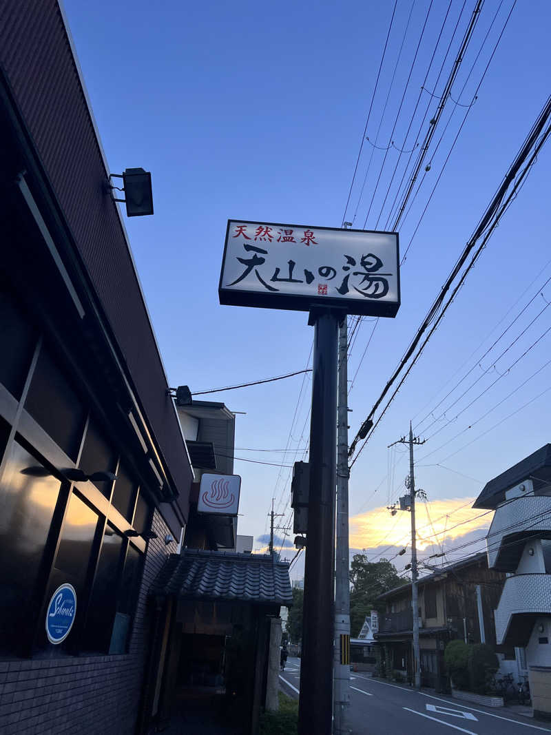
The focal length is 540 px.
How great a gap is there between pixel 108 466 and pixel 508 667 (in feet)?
105

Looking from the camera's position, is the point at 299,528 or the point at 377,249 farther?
the point at 377,249

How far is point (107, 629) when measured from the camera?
743 cm

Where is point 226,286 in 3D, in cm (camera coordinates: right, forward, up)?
(-73, 792, 120)

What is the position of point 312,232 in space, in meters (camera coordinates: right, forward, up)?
(0.59, 8.59, 2.16)

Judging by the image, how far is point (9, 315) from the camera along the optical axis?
4.16m

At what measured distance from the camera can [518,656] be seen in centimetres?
2991

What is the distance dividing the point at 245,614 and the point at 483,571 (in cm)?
2903

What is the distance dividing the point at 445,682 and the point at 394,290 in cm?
3106

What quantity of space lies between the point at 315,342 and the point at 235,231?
2708 millimetres

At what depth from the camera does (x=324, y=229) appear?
339 inches

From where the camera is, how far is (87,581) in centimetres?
649

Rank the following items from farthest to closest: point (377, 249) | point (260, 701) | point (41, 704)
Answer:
point (260, 701) > point (377, 249) > point (41, 704)

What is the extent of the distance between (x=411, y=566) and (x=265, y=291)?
30.2 metres

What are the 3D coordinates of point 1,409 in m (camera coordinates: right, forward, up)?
(-2.03, 3.97, -0.31)

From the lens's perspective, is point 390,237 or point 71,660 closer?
point 71,660

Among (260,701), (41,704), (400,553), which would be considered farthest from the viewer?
(400,553)

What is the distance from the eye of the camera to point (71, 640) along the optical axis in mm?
6094

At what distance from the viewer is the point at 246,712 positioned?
11953 mm

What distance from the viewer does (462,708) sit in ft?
76.9

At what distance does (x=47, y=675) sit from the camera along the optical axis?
16.8 feet

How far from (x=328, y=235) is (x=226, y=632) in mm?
10205

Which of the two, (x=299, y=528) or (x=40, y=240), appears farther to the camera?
(x=299, y=528)
